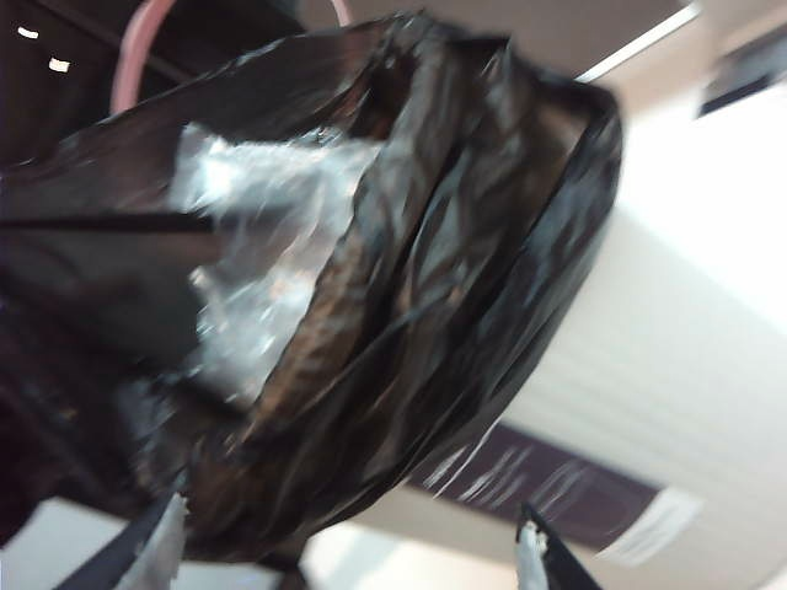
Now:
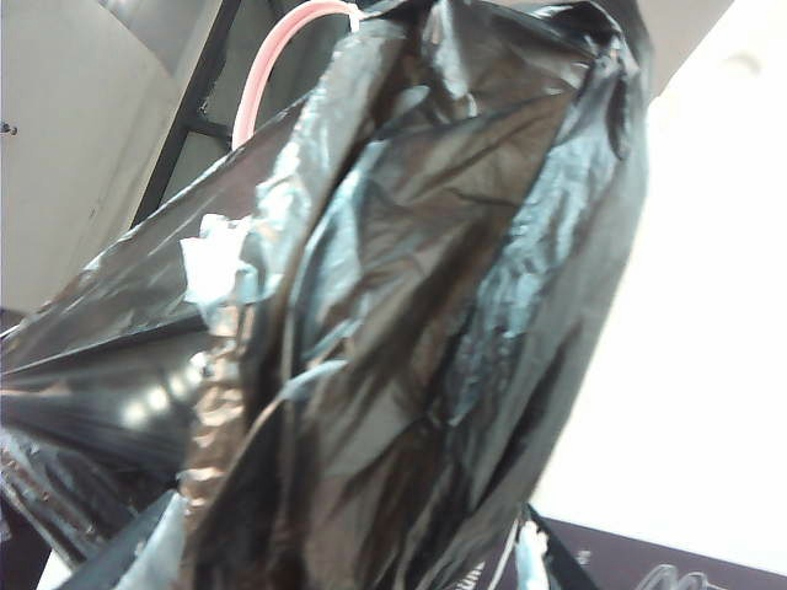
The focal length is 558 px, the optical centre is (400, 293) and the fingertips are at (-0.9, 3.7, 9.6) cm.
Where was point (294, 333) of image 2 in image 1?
[413, 276]
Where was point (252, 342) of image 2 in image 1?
[377, 278]
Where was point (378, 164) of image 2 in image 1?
[470, 169]
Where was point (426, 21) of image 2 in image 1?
[486, 61]
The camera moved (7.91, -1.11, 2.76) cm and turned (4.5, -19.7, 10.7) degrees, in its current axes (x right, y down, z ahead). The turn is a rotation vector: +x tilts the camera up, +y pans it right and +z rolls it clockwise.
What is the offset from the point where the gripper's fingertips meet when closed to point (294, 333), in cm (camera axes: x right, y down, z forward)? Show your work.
Match in image 1: (413, 276)
Lens distortion: small
Corrected for the turn = (413, 276) rotated by (-4.5, 19.7, -10.7) degrees = (614, 299)
Disparity in x = 614 − 294 = 320 px
Pixels from centre = 614 − 400 = 214 px
Depth = (focal length × move right − pixels from centre × move ahead) ÷ disparity = (558 × 7.91 − 214 × 2.76) ÷ 320 = (4413.78 − 590.64) ÷ 320 = 3823.14 ÷ 320 = 11.9 cm
Right of the camera = (x − centre x) × depth ÷ focal length = (294 − 400) × 11.9 ÷ 558 = -2.3 cm
Down from the camera = (y − centre y) × depth ÷ focal length = (333 − 293) × 11.9 ÷ 558 = 0.9 cm
From the fingertips = (right, down, depth) − fingertips = (-2.3, 0.9, 11.9) − (-0.9, 3.7, 9.6) = (-1.4, -2.8, 2.3) cm
If I closed now, would that point be between the fingertips? no
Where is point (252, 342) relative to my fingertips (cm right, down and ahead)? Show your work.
Match in image 1: (377, 278)
Lens distortion: small
Corrected for the turn = (377, 278) rotated by (-4.5, 19.7, -10.7) degrees = (575, 308)
Disparity in x = 575 − 252 = 323 px
Pixels from centre = 575 − 400 = 175 px
Depth = (focal length × move right − pixels from centre × move ahead) ÷ disparity = (558 × 7.91 − 175 × 2.76) ÷ 323 = (4413.78 − 483) ÷ 323 = 3930.78 ÷ 323 = 12.2 cm
Right of the camera = (x − centre x) × depth ÷ focal length = (252 − 400) × 12.2 ÷ 558 = -3.2 cm
Down from the camera = (y − centre y) × depth ÷ focal length = (342 − 293) × 12.2 ÷ 558 = 1.1 cm
From the fingertips = (right, down, depth) − fingertips = (-3.2, 1.1, 12.2) − (-0.9, 3.7, 9.6) = (-2.3, -2.6, 2.6) cm
If I closed now, would that point be between the fingertips? no
